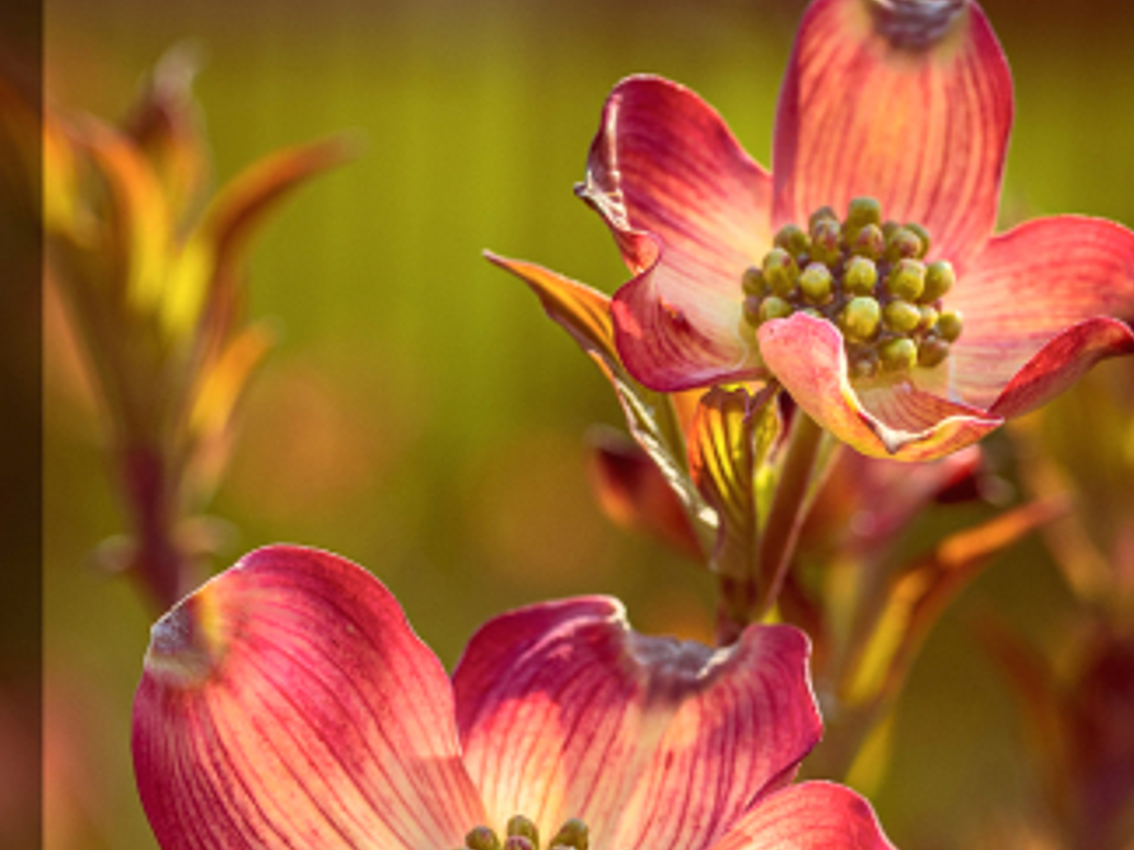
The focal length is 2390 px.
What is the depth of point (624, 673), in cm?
18.6
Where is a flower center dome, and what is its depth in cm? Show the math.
Position in the image: (859, 288)
Opposite edges: (768, 253), (960, 327)
Size in the image = sqrt((960 - 768)^2 + (327 - 253)^2) = 206 px
True size: about 1.6 cm
Distance from the camera = focal length * true size / size in the image = 2390 * 1.6 / 206 = 18.6 cm
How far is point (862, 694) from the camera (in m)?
0.20
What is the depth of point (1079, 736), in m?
0.24
